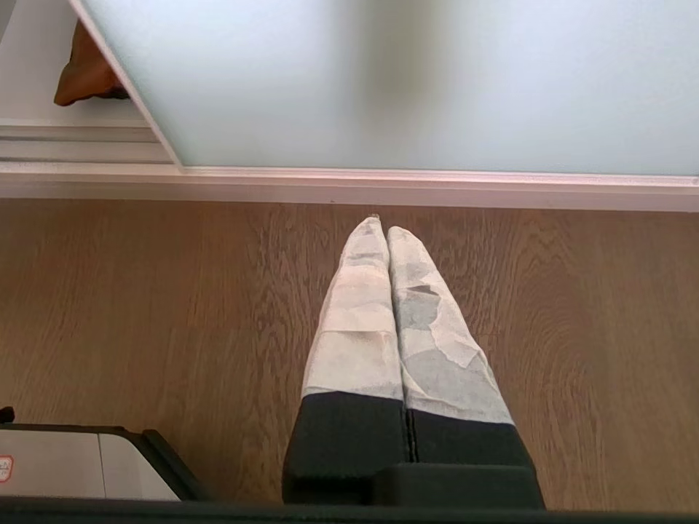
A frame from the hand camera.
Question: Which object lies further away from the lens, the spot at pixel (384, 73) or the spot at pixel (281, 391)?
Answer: spot at pixel (281, 391)

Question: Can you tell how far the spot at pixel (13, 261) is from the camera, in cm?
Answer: 75.6

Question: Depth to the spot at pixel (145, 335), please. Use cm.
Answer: 71.7

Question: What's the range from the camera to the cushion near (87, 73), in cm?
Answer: 69.6

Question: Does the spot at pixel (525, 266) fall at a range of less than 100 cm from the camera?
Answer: yep

